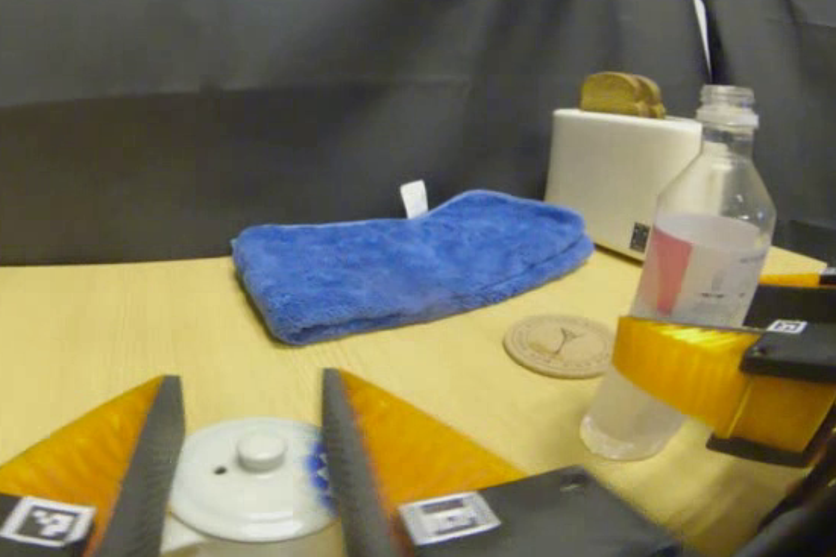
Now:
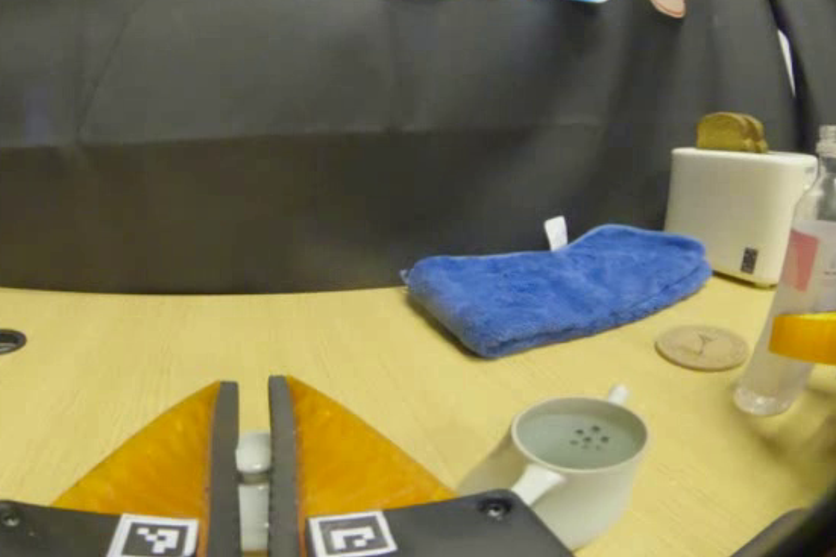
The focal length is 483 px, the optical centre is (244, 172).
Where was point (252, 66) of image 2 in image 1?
[60, 29]
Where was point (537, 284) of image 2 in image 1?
[371, 259]
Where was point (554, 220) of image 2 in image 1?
[412, 185]
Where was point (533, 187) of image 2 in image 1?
[386, 149]
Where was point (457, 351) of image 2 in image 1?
[262, 335]
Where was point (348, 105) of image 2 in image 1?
[161, 66]
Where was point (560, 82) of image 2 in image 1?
[416, 37]
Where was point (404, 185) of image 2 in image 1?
[227, 150]
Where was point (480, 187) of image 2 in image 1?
[316, 150]
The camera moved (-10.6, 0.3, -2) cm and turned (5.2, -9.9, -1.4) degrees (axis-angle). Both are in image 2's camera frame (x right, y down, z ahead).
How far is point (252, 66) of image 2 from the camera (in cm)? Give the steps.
Match in image 1: (60, 29)
Lens distortion: too large to triangulate
Depth by eye ≈ 48.9 cm
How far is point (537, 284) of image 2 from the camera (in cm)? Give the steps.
Match in image 1: (371, 259)
Lens distortion: too large to triangulate
Depth by eye ≈ 39.9 cm
